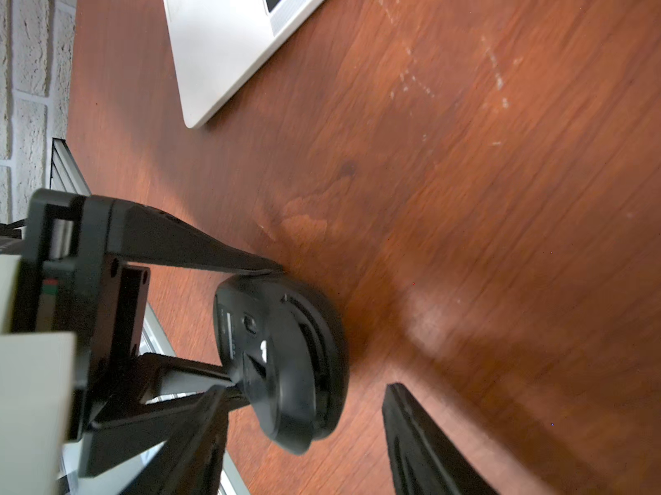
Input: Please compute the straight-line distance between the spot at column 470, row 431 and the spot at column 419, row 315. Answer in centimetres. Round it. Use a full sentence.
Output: Between the spot at column 470, row 431 and the spot at column 419, row 315, the distance is 4 cm.
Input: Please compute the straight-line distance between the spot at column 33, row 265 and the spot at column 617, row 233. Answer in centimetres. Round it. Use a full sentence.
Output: Between the spot at column 33, row 265 and the spot at column 617, row 233, the distance is 19 cm.
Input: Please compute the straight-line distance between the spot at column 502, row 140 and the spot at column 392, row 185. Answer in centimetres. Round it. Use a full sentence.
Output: Between the spot at column 502, row 140 and the spot at column 392, row 185, the distance is 4 cm.
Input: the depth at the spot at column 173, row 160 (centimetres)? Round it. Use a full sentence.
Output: In this image, the depth of the spot at column 173, row 160 is roughly 24 cm.
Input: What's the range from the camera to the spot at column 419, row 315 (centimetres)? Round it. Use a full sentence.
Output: Seen from the camera, the spot at column 419, row 315 lies at a depth of 12 cm.
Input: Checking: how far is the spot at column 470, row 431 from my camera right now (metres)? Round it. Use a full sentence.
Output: The spot at column 470, row 431 sits 0.11 m from the camera.
